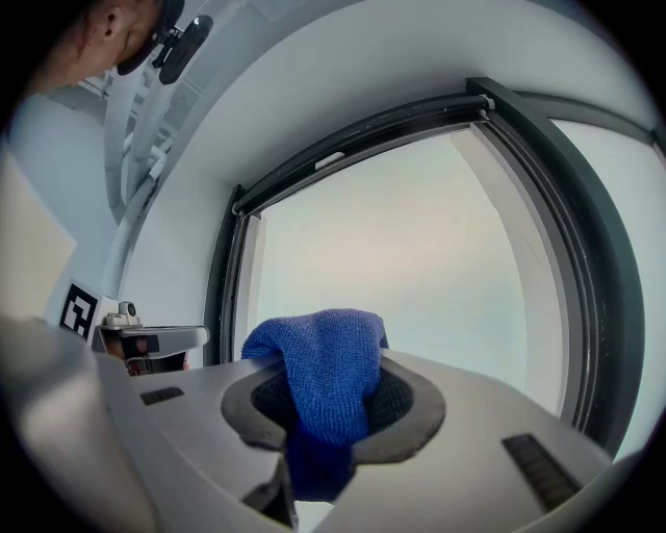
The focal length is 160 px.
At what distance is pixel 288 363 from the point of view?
0.227 ft

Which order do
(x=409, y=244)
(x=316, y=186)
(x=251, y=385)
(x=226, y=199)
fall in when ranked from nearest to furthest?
(x=251, y=385), (x=409, y=244), (x=316, y=186), (x=226, y=199)

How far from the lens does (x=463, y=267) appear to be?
22.9 cm

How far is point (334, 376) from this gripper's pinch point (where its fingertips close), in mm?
43

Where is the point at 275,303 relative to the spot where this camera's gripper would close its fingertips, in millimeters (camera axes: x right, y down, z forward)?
(-159, 52, 318)

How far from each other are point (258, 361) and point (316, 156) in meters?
0.44

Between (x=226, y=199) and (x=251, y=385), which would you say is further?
(x=226, y=199)

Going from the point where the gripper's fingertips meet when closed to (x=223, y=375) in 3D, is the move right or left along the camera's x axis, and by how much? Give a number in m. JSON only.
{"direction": "left", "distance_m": 0.043}

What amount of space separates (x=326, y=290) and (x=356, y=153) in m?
0.33

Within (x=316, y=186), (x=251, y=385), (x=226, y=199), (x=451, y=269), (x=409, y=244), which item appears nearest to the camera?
(x=251, y=385)

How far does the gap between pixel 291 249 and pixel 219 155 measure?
18.23 inches

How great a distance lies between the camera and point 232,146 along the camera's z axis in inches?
16.06

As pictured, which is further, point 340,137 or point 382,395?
point 340,137

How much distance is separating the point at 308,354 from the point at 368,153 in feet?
1.39

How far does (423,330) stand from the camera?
0.24 m

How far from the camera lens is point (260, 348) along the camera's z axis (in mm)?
85

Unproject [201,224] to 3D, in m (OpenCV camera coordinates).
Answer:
(-0.474, -0.151, 0.457)

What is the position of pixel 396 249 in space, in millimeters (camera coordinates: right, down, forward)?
(126, -34, 300)

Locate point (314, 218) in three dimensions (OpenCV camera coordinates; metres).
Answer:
(-0.054, -0.139, 0.439)

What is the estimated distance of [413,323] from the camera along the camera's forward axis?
0.816 feet

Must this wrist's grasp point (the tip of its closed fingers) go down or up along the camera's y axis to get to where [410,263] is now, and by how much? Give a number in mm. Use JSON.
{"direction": "up", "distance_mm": 58}

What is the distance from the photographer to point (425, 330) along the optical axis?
235 millimetres

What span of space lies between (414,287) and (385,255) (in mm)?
86

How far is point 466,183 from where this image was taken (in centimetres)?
25.3

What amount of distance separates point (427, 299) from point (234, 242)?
1.954ft

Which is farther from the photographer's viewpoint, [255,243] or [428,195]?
[255,243]

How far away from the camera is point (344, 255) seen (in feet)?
1.17
